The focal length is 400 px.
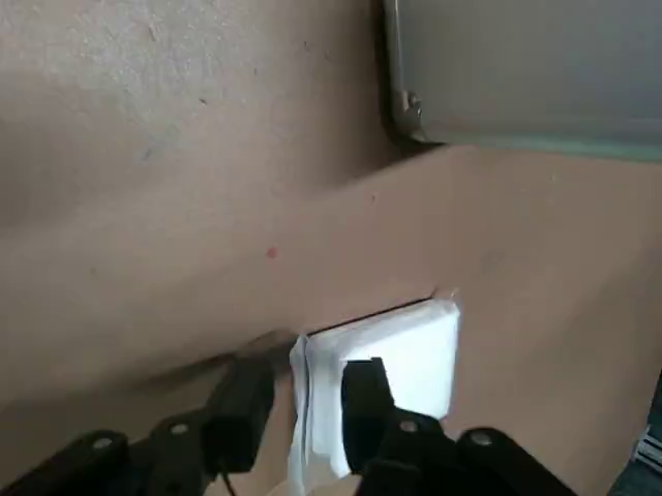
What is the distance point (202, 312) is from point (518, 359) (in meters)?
0.290

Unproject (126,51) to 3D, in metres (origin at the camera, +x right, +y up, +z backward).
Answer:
(-0.062, 0.060, -0.118)

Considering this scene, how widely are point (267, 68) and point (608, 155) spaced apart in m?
0.117

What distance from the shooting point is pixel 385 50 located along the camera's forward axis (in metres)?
0.172

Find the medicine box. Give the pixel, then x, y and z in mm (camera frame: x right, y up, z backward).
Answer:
(407, 355), at (39, -55, -212)

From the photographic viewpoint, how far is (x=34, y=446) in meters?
0.134

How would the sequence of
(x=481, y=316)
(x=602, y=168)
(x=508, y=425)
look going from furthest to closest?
(x=508, y=425)
(x=602, y=168)
(x=481, y=316)

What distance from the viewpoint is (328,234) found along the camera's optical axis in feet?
0.599

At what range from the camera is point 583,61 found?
11.2 centimetres

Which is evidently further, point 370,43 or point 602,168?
point 602,168

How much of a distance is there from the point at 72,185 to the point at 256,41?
0.253 feet

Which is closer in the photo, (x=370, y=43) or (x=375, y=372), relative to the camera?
(x=375, y=372)

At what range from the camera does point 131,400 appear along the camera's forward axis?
149mm

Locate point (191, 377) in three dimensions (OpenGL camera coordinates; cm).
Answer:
(-5.8, -5.1, -16.2)

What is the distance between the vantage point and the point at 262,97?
14.6 centimetres

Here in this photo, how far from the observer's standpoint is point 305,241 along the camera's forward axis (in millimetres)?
176

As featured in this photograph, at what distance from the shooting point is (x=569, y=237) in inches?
13.17

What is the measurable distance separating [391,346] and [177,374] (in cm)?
10.2
